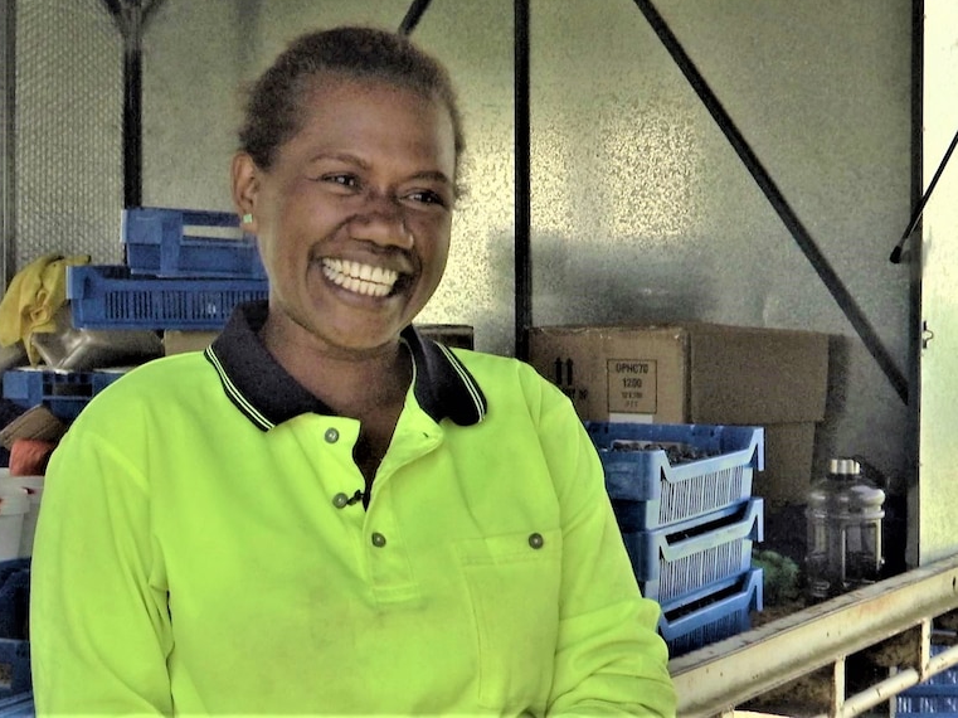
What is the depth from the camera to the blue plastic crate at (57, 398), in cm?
333.8
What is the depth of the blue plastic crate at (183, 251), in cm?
317.4
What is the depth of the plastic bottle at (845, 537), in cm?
333.9
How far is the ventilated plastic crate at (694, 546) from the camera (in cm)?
255.7
